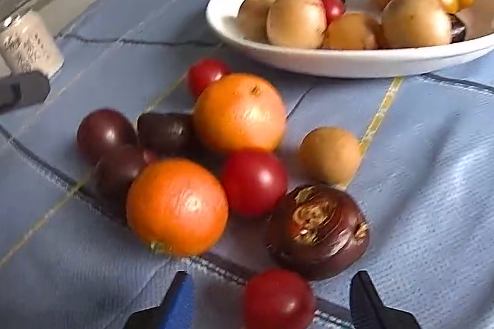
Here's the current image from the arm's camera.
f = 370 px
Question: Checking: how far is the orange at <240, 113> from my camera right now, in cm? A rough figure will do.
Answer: Approximately 17 centimetres

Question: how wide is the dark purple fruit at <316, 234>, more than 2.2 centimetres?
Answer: Yes

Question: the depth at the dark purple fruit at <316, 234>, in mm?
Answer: Approximately 142 millimetres

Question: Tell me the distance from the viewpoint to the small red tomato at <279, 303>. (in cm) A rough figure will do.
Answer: Approximately 12 centimetres

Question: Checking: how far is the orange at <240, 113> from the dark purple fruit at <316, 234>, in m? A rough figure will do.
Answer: Approximately 0.07 metres

